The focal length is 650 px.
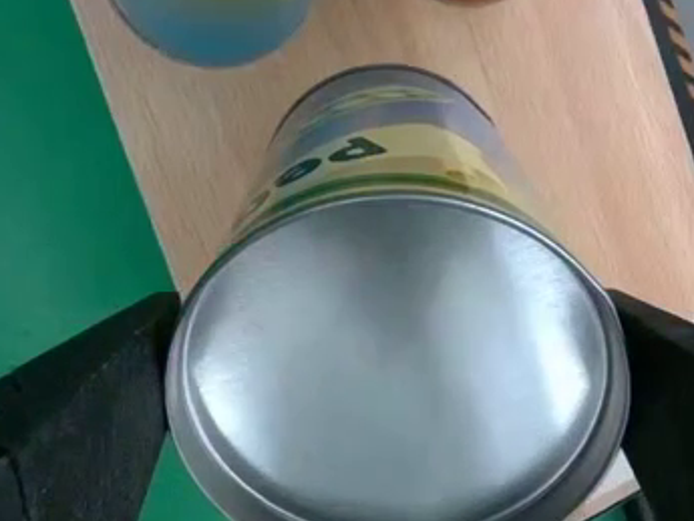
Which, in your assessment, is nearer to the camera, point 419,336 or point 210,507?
point 419,336

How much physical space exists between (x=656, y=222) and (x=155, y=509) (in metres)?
0.270

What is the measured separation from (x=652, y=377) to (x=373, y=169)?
0.155 feet

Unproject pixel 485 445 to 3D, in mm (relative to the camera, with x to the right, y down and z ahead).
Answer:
(20, 27, 97)

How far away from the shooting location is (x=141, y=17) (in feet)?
0.597

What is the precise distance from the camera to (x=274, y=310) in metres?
0.090

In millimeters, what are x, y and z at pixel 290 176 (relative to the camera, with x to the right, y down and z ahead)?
(-9, -13, 100)

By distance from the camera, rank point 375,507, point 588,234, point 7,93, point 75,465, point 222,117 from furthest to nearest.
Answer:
point 7,93, point 588,234, point 222,117, point 375,507, point 75,465

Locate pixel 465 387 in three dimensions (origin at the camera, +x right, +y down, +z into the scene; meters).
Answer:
(0.017, 0.018, 0.094)

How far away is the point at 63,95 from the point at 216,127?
15.8 cm

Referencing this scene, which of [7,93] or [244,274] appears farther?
[7,93]

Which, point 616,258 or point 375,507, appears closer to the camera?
point 375,507

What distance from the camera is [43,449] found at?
6.5 cm

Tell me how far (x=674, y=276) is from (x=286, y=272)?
20.7cm

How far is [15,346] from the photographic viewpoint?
0.318 m

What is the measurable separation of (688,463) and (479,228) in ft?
0.129

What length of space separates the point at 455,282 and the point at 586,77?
183 mm

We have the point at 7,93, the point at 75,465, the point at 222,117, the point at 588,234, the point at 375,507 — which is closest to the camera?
the point at 75,465

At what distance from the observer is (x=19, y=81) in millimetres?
316

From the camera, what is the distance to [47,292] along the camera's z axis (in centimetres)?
32.1

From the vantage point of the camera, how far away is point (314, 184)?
9.1 centimetres

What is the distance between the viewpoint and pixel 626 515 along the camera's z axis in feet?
1.336

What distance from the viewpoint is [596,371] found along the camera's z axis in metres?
0.092
